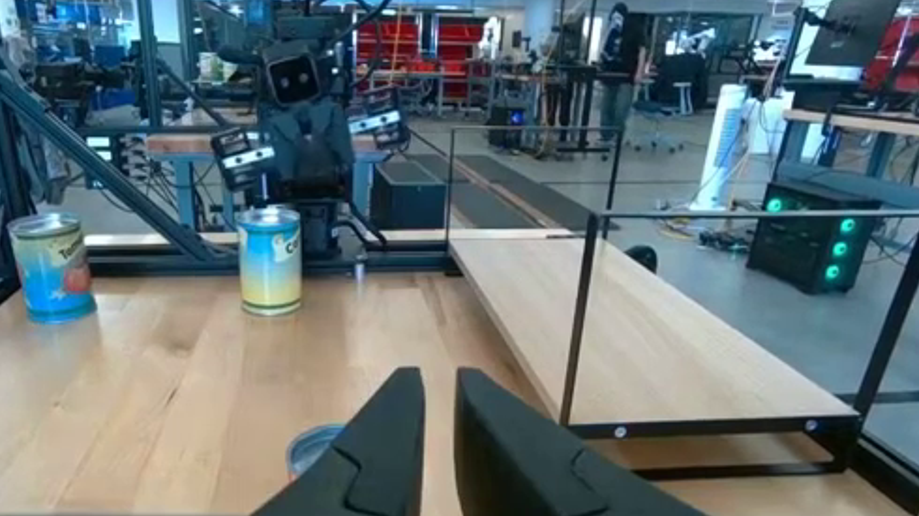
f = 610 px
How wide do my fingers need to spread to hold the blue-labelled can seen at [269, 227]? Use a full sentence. The width of the blue-labelled can seen at [269, 227] is 63 millimeters.
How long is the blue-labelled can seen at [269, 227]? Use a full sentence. The actual length of the blue-labelled can seen at [269, 227] is close to 111 millimeters.
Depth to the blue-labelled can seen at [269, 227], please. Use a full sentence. From where the picture was taken, the blue-labelled can seen at [269, 227] is about 618 millimeters away.
